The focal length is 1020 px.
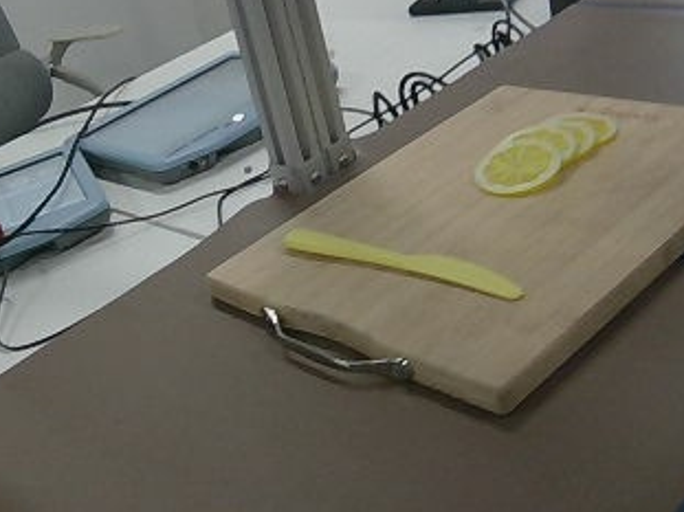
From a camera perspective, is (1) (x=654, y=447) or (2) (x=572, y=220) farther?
(2) (x=572, y=220)

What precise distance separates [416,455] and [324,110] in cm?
34.0

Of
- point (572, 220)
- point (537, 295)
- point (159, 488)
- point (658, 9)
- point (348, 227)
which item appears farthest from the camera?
point (658, 9)

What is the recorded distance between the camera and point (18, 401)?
61.9cm

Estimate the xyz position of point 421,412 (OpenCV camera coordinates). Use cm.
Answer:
(4.0, 8.0, 54.0)

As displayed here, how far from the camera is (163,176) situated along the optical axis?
1109 millimetres

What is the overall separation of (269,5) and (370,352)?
273 millimetres

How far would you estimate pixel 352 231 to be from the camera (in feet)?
2.231

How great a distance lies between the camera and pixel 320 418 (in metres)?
0.550

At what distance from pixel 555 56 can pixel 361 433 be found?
0.519 meters

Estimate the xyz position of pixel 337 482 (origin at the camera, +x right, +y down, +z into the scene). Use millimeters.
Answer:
(-3, 110, 506)

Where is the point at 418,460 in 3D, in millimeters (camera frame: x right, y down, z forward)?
(37, 99, 510)

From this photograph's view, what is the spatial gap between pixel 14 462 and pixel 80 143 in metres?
0.693

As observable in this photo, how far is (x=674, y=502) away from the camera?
457 mm

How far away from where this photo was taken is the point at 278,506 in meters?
0.499

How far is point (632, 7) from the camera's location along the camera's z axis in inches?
39.53

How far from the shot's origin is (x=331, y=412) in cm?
55.3

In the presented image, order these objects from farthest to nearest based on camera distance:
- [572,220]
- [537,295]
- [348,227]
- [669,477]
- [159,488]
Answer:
[348,227]
[572,220]
[537,295]
[159,488]
[669,477]

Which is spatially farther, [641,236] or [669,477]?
[641,236]

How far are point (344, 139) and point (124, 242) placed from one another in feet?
1.060

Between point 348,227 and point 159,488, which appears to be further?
point 348,227

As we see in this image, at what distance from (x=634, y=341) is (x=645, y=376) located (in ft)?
0.097

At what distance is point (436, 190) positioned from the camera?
709 millimetres
